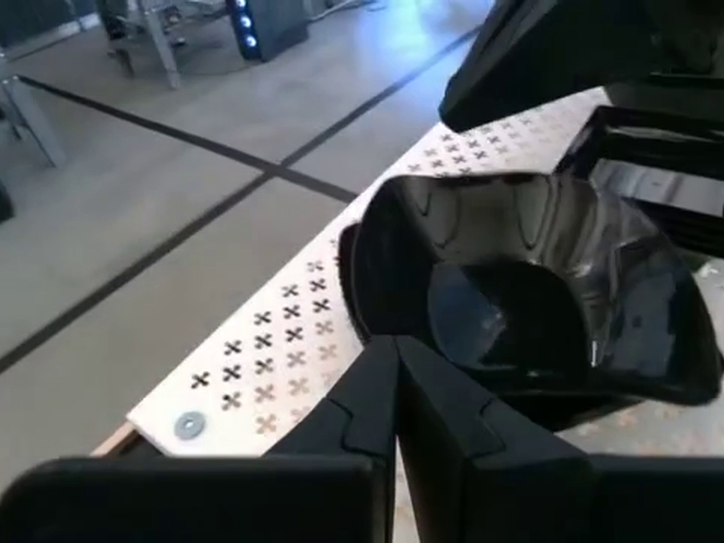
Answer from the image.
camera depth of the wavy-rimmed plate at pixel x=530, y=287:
0.15 meters
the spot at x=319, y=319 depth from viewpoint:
0.18 meters
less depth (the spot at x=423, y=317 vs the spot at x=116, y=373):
the spot at x=423, y=317
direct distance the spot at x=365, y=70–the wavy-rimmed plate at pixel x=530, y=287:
2.96 meters
